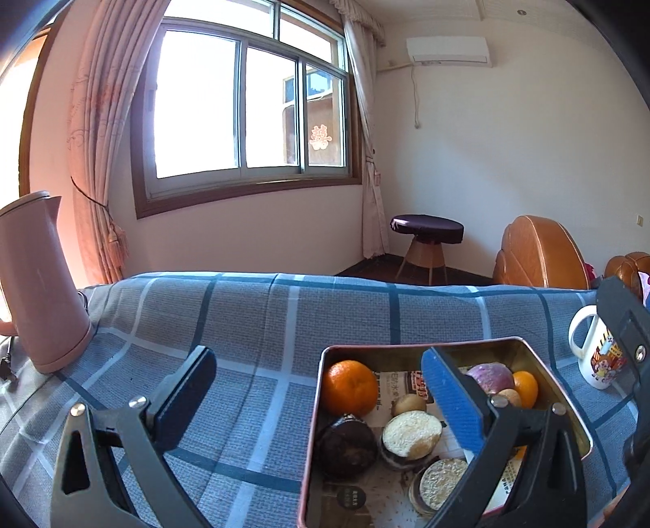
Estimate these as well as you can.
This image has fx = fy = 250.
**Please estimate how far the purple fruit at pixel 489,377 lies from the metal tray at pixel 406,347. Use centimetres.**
7.6 cm

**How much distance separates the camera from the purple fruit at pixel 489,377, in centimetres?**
14.2 cm

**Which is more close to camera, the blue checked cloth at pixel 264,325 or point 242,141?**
The blue checked cloth at pixel 264,325

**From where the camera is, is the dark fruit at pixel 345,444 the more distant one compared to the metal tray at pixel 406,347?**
Nope

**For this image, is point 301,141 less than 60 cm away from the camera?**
Nope

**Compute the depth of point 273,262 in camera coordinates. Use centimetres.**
153.0 cm

